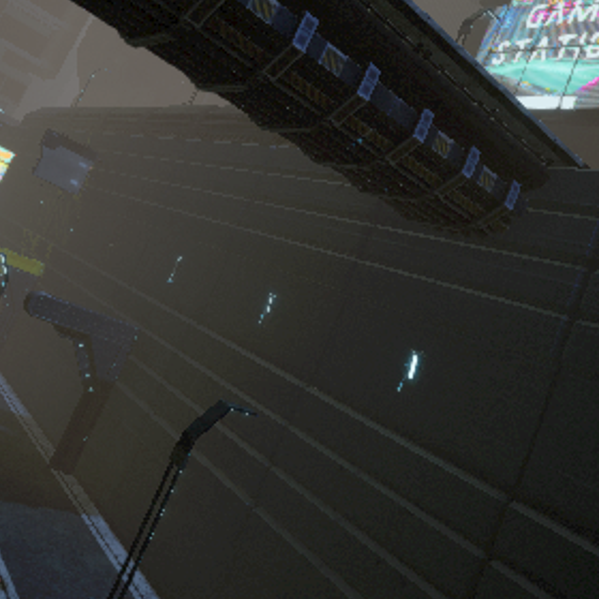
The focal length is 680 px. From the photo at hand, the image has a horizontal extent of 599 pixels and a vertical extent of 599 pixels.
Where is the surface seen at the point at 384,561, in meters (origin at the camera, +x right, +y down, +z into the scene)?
(1.59, 4.59, 12.90)

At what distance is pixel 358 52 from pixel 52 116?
41.4 m

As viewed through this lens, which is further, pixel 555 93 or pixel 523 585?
pixel 555 93

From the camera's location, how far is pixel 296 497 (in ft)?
49.8

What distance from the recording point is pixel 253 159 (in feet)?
72.1

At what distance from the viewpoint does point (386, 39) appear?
9900mm

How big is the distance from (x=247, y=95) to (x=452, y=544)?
819 centimetres

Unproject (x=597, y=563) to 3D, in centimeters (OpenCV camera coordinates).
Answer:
(430, 370, 1000)

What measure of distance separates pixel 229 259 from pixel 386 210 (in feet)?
21.8

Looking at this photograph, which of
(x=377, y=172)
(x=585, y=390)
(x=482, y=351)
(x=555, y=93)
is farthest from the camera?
(x=555, y=93)

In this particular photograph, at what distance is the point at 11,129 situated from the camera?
51021 mm

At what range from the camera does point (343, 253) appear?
56.2 ft

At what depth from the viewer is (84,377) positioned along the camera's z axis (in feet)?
75.4

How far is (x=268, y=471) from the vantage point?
16.4m

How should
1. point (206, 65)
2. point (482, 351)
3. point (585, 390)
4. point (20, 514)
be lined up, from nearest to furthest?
point (206, 65)
point (585, 390)
point (482, 351)
point (20, 514)

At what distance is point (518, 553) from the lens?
11.0 metres

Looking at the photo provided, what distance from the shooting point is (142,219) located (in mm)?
26869

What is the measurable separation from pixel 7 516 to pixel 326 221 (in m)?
10.8

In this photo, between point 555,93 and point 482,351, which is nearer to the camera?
point 482,351

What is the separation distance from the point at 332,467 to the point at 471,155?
705 cm

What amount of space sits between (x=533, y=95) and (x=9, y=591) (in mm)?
24830

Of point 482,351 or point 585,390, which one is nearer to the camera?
point 585,390

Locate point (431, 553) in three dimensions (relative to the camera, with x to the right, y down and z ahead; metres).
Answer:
(2.31, 4.23, 12.20)
